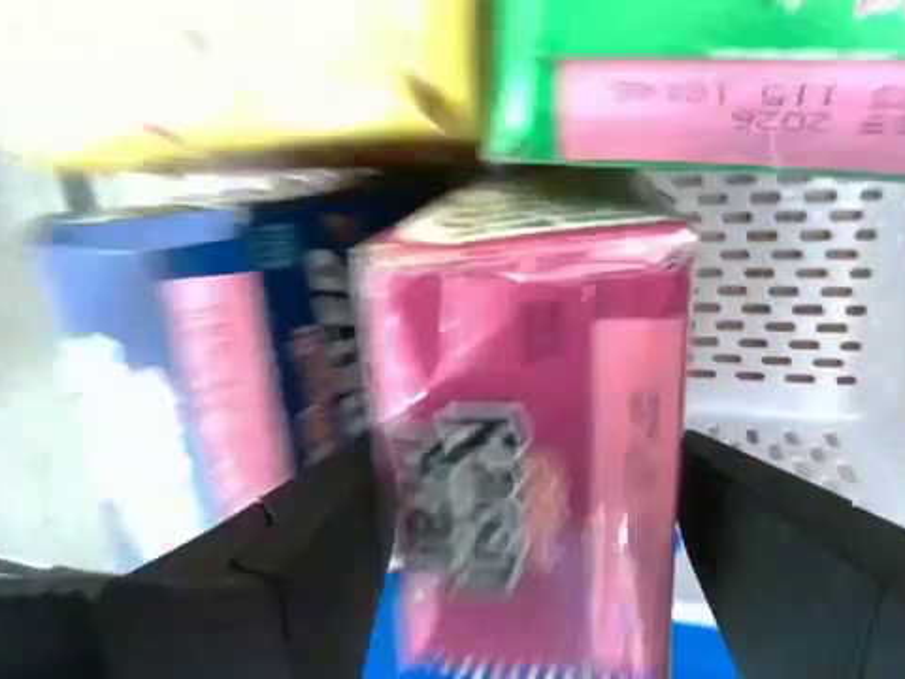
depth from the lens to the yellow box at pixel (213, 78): 0.07 meters
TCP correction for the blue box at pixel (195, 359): 0.05 meters to the left, then 0.02 meters up
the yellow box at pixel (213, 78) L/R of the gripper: left
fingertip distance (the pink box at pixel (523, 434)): 0.03 meters
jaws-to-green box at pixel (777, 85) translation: 0.02 meters to the right, then 0.06 meters up, then 0.03 meters back
